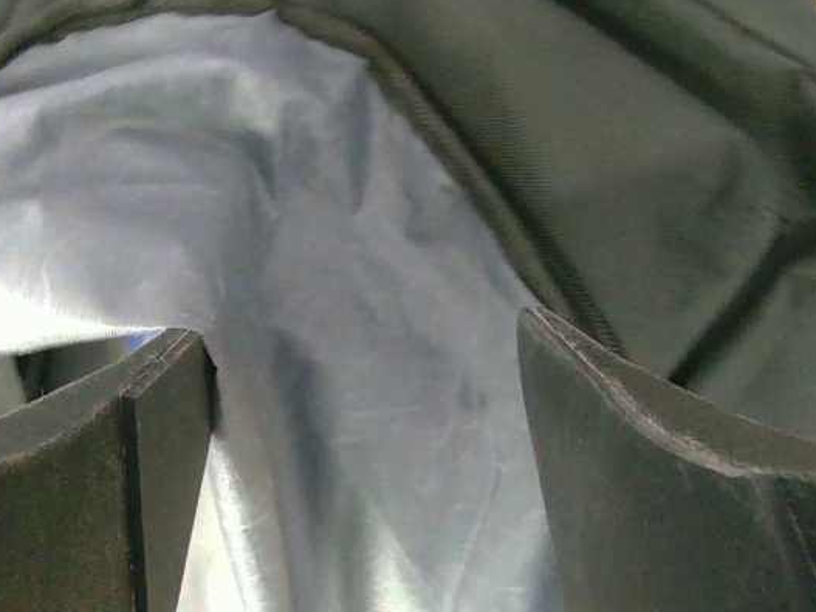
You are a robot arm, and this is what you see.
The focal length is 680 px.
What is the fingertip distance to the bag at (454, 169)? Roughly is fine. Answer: ~10 centimeters.
